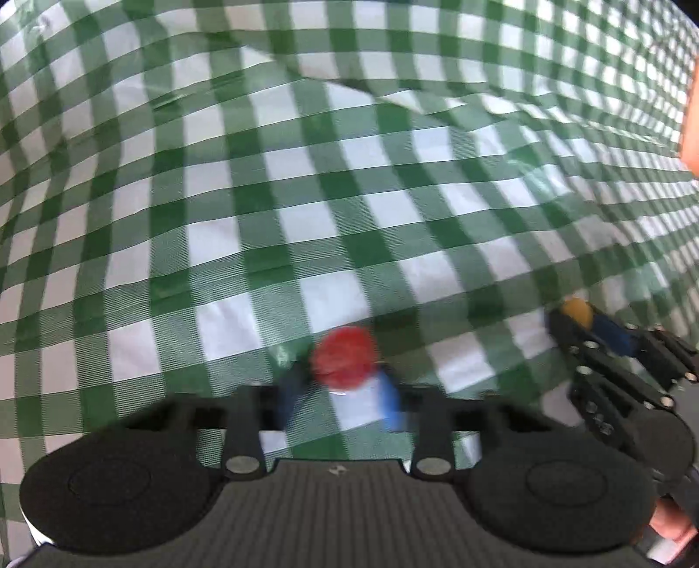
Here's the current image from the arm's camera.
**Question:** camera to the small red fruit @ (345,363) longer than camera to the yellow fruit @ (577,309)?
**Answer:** no

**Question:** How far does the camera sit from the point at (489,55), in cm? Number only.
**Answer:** 27.2

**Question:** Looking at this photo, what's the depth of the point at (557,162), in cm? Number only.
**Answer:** 24.8

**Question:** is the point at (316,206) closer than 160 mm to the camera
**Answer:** no

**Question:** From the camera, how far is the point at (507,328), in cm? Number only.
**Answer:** 18.1

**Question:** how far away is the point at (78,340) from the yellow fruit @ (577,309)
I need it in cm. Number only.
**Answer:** 32.1

